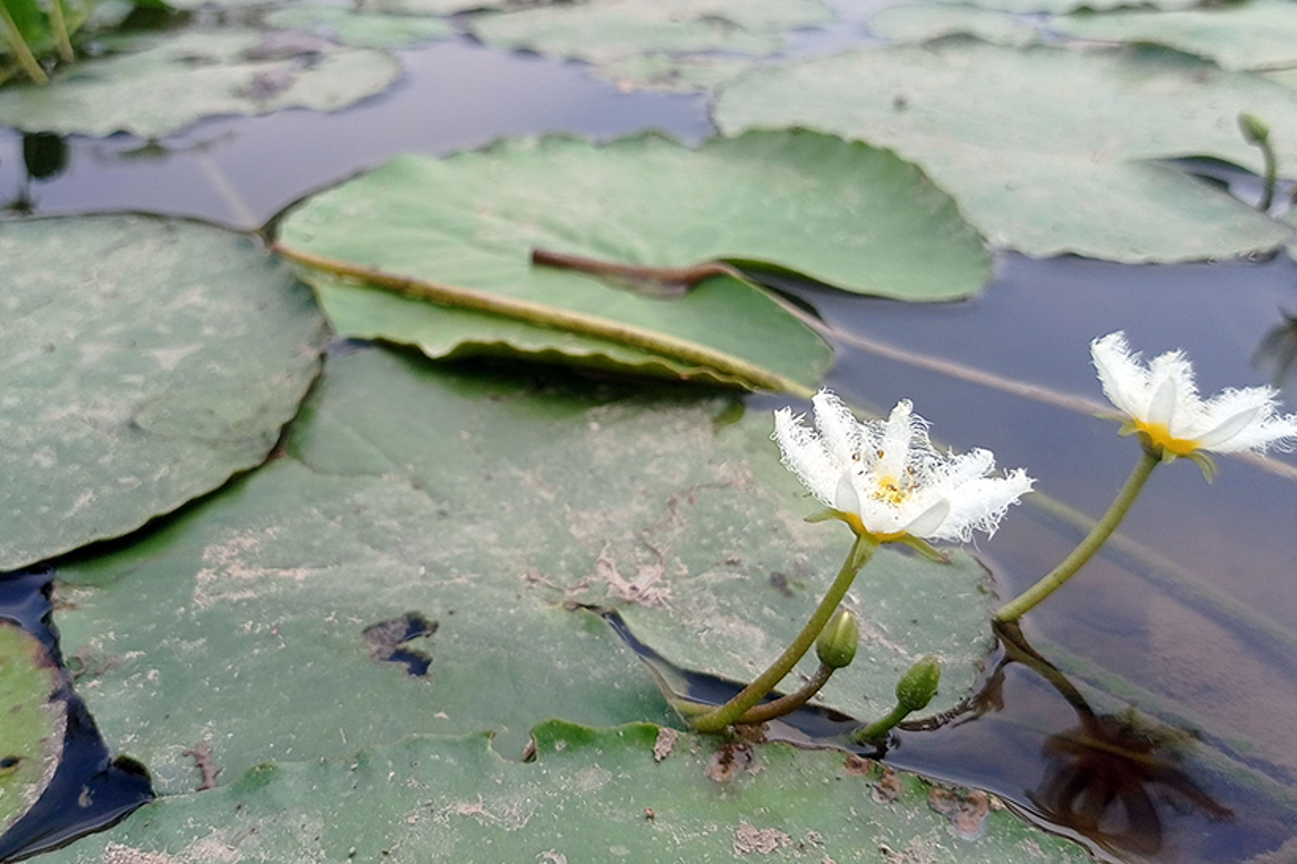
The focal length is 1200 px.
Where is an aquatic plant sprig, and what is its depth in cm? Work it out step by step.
Pixel: (873, 508)
Edge pixels: (698, 727), (927, 435)
Span in the image = √((927 − 698)² + (727 − 435)²) = 371 px
True span ≈ 3.8 cm
Depth = focal length × true span / span in the image = 1200 × 3.8 / 371 = 12.3 cm
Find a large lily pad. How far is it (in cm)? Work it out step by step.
Pixel: (478, 578)
Edge pixels: (56, 614), (973, 562)
Span in the image = √((973 − 56)² + (614 − 562)²) = 918 px
True span ≈ 12.2 cm
Depth = focal length × true span / span in the image = 1200 × 12.2 / 918 = 15.9 cm
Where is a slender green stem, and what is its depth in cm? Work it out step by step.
Pixel: (551, 318)
Edge pixels: (274, 250), (809, 388)
Span in the image = √((809 − 274)² + (388 − 250)²) = 553 px
True span ≈ 8.9 cm
Depth = focal length × true span / span in the image = 1200 × 8.9 / 553 = 19.3 cm
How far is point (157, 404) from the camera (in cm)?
18.5
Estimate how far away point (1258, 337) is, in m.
0.205
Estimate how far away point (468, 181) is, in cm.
24.1
